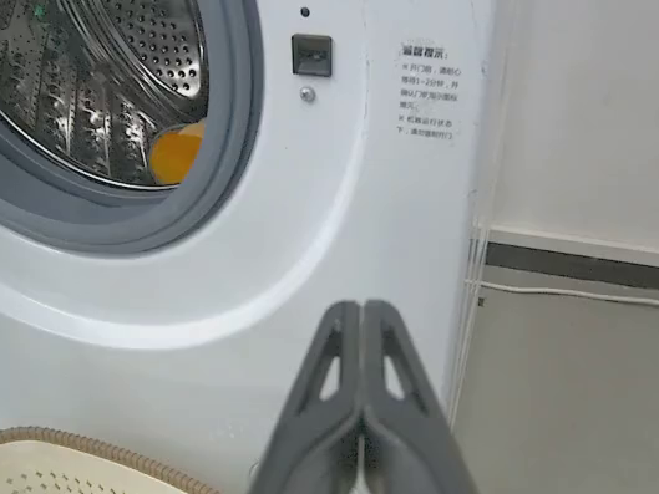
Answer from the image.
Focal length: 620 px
* **camera depth of the point at (578, 462) (meters):** 0.662
* **farther of the point at (198, 250) and the point at (535, 354):** point at (535, 354)
* **the point at (99, 457) range from camera (meters):** 0.520
* **closer one (the point at (635, 6), the point at (236, 365)):** point at (236, 365)
* **depth at the point at (566, 169) (meters):** 0.844
* **the point at (578, 462) / the point at (236, 365) distance (meters):** 0.429
